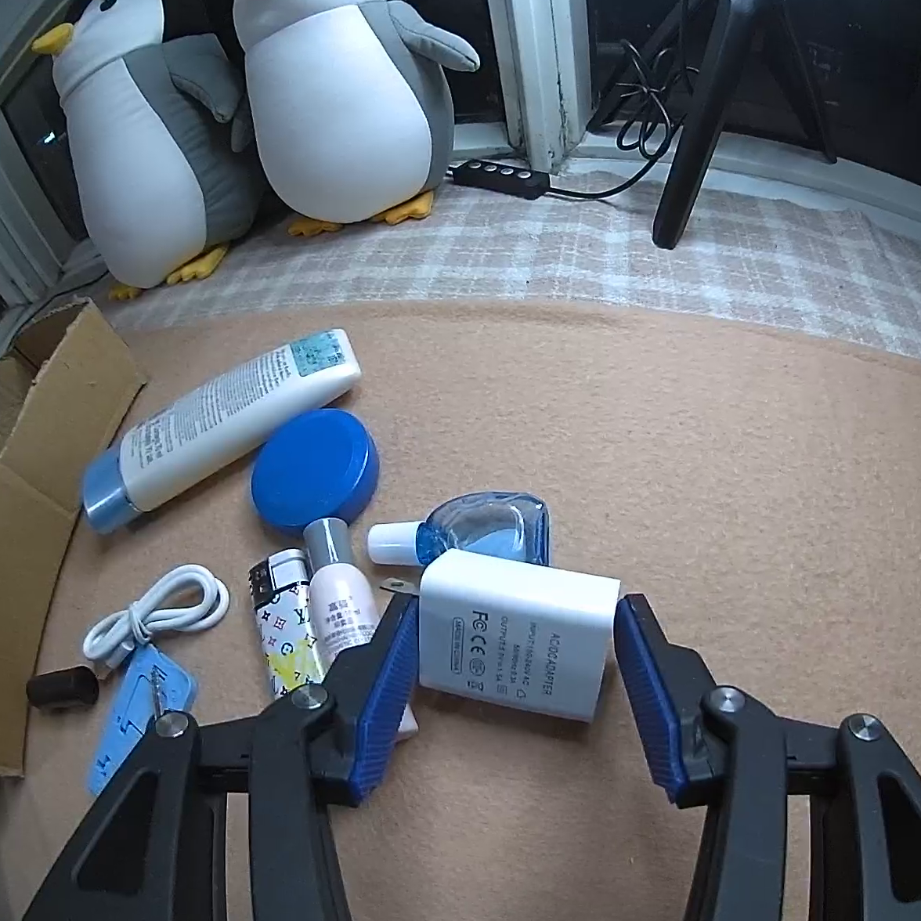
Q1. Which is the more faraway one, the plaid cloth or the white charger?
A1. the plaid cloth

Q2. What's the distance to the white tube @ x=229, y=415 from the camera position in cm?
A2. 16.5 cm

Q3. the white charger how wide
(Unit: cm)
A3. 4.6 cm

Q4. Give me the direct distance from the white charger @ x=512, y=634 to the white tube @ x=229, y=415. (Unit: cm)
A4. 13.9 cm

